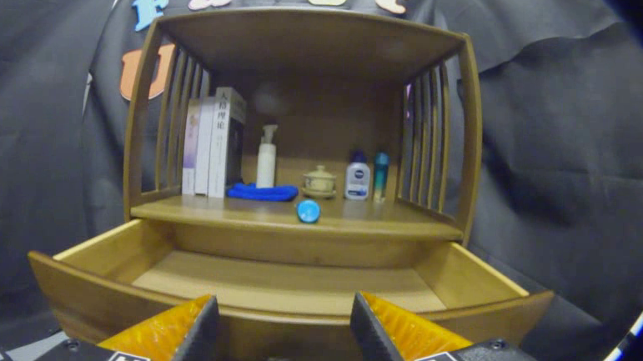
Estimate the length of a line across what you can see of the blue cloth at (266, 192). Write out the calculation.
Physical size ≈ 14.8 cm
Endpoints: (228, 190), (297, 194)
Apparent size = sqrt((297 - 228)^2 + (194 - 190)^2) = 69 px
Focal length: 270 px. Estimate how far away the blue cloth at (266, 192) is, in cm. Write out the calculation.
Depth = focal length * physical size / apparent size = 270 * 14.8 / 69 = 57.9 cm
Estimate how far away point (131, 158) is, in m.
0.36
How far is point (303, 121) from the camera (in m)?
0.68
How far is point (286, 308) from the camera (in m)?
0.33
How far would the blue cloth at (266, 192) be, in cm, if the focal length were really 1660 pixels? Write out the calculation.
Depth = focal length * physical size / apparent size = 1660 * 14.8 / 69 = 356.1 cm
